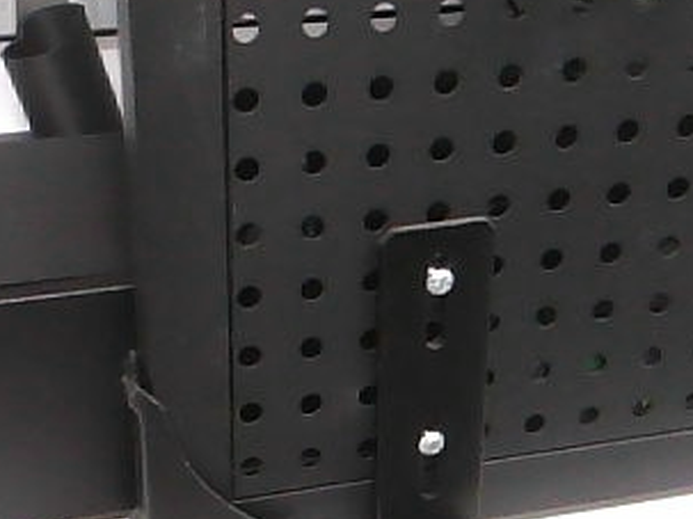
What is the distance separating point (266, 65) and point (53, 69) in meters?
0.342

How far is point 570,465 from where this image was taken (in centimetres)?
31.9

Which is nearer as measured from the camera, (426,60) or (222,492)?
(426,60)

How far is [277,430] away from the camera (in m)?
0.284

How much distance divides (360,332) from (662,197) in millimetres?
83

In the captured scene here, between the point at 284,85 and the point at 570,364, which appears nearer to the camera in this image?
the point at 284,85

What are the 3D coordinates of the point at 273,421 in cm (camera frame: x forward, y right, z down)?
(28.2, -1.8, 4.1)

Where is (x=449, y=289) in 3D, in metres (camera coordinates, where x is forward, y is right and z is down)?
(0.281, 0.025, 0.007)

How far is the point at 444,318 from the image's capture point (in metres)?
0.284

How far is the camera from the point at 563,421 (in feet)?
1.025

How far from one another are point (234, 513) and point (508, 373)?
80mm

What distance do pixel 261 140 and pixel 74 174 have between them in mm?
72

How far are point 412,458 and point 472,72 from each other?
0.327 ft

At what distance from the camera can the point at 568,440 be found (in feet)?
1.035

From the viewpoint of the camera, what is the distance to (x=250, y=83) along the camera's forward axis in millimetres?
250

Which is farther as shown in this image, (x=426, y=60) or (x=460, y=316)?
(x=460, y=316)

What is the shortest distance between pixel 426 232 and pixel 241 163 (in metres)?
0.048

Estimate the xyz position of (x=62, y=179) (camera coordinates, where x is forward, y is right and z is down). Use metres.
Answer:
(0.301, -0.077, -0.022)

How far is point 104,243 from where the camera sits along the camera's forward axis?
29.9 cm

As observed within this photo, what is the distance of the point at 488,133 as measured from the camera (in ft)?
0.897

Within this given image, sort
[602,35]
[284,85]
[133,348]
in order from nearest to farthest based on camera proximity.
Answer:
[284,85], [602,35], [133,348]

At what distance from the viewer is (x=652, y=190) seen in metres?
0.294

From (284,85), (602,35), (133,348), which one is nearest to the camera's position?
(284,85)
